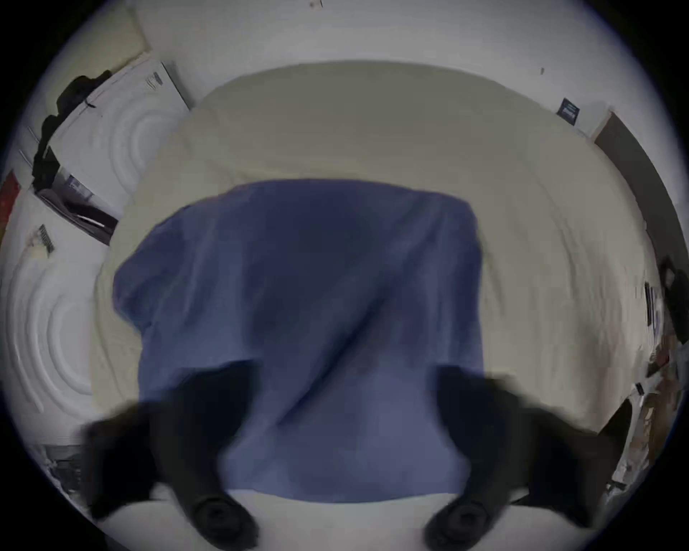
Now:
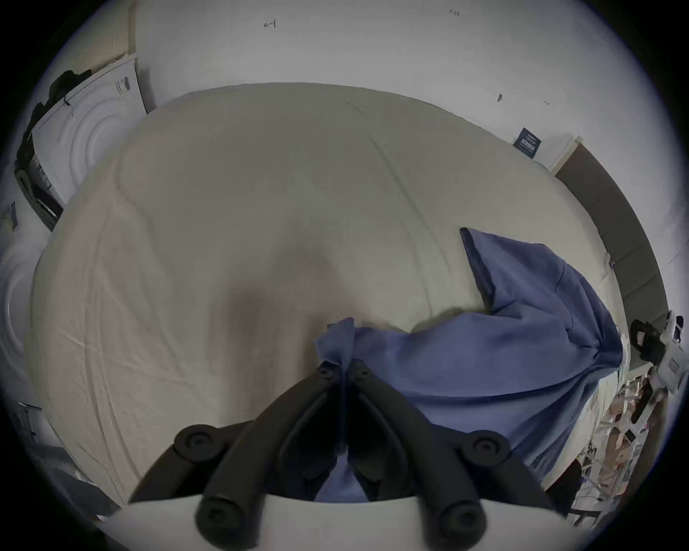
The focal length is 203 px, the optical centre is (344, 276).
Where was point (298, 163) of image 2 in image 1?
[484, 159]
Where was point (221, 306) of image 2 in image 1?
[506, 297]
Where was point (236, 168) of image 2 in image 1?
[436, 158]
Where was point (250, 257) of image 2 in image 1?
[509, 252]
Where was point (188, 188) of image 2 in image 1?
[395, 175]
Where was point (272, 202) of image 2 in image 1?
[497, 201]
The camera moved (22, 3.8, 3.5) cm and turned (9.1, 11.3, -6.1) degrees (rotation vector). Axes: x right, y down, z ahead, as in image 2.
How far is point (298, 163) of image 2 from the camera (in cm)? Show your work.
Match in image 1: (484, 159)
Lens distortion: too large to triangulate
Depth ≈ 22.9 cm
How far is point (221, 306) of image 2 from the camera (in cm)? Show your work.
Match in image 1: (506, 297)
Lens distortion: too large to triangulate
Depth ≈ 14.4 cm
